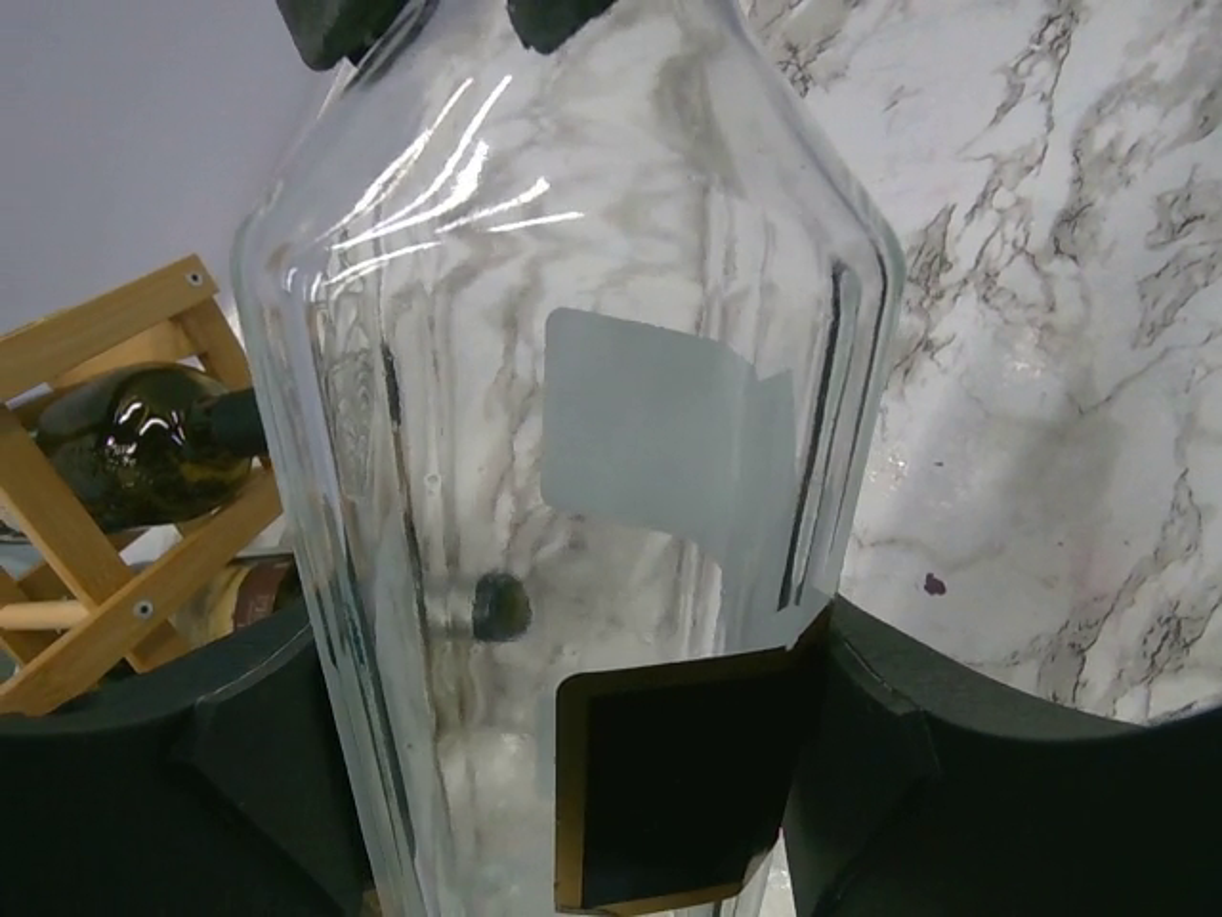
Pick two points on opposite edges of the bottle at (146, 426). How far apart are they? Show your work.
True size ~ 7.0 cm
Edges: (127, 368), (178, 520)
Apparent size = sqrt((178 - 127)**2 + (520 - 368)**2) = 160 px
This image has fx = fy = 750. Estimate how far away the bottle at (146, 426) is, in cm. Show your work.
Distance = focal length * true size / apparent size = 750 * 7.0 / 160 = 32.8 cm
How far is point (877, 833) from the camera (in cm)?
7.3
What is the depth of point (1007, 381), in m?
0.311
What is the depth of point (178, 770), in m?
0.065
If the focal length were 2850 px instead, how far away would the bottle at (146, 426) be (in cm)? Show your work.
Distance = focal length * true size / apparent size = 2850 * 7.0 / 160 = 124.7 cm
